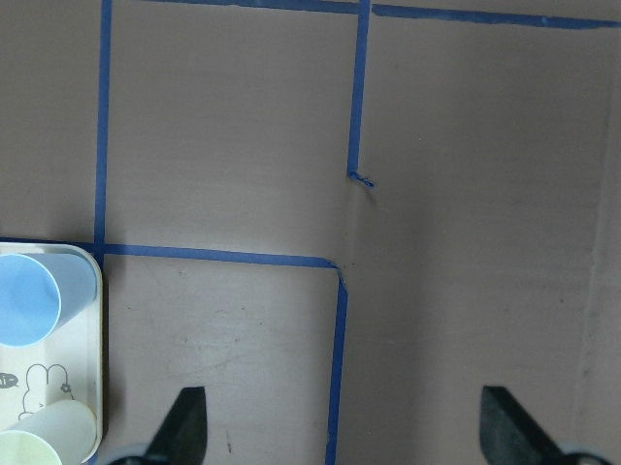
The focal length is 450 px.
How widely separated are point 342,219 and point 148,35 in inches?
9.87

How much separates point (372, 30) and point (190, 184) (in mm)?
224

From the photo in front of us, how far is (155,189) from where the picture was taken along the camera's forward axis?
43.2 centimetres

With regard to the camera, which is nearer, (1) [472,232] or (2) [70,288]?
(2) [70,288]

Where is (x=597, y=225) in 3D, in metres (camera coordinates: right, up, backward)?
(0.273, 0.006, -0.432)

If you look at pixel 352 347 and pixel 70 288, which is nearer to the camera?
pixel 70 288

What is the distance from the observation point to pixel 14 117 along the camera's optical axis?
42.7cm

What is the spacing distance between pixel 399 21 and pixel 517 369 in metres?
0.36

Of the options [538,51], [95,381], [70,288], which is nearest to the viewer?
[70,288]

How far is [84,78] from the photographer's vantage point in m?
0.42

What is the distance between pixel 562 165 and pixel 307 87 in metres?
0.25

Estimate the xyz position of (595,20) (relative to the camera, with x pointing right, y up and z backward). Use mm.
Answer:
(262, 197, -416)

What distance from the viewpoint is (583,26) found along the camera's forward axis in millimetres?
416

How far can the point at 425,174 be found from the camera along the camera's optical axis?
428 millimetres

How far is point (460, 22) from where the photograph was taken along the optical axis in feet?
1.37

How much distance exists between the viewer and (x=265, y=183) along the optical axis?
43.0 centimetres

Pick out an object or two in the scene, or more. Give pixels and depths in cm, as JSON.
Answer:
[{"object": "blue cup", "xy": [30, 299], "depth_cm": 42.0}]

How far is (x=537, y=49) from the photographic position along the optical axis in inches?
16.45
